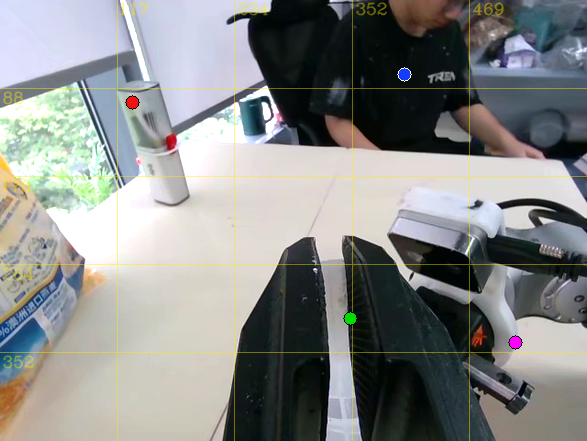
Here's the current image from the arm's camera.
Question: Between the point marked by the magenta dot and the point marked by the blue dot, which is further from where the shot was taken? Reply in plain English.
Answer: the point marked by the blue dot

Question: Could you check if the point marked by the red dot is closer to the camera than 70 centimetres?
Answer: yes

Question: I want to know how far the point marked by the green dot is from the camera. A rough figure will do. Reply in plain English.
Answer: I'd say 8 centimetres.

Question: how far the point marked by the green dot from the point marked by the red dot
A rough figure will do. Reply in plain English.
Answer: I'd say 51 centimetres.

